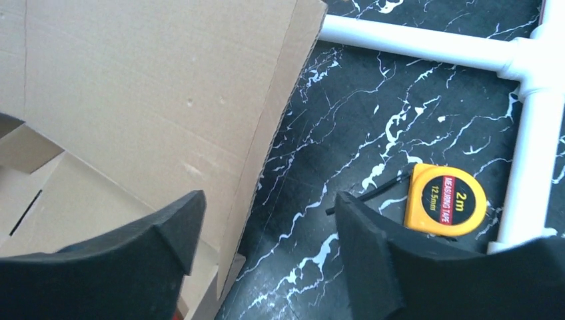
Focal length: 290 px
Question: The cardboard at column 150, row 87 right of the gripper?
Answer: Nope.

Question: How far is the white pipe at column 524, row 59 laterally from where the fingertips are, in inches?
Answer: Right 8.3in.

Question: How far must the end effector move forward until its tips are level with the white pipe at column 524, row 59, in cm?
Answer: 13.5cm.

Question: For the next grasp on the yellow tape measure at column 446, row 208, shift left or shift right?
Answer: Right.

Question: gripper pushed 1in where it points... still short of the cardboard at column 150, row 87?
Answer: Yep.

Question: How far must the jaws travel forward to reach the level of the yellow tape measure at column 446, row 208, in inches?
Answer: 1.4in.

